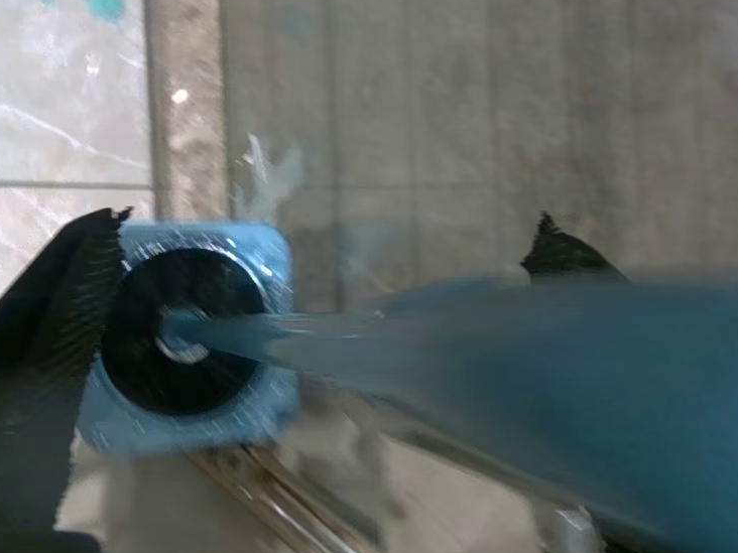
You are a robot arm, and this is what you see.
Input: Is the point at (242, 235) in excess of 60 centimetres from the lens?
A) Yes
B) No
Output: B
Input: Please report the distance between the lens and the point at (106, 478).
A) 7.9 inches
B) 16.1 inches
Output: B
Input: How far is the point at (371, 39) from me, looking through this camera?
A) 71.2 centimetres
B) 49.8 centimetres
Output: B
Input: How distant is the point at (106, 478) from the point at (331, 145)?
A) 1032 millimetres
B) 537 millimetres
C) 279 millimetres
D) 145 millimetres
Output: C
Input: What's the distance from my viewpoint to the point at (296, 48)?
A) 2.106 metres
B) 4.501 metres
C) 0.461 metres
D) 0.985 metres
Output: C
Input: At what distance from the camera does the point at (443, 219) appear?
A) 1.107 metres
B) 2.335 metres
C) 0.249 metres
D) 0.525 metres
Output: D
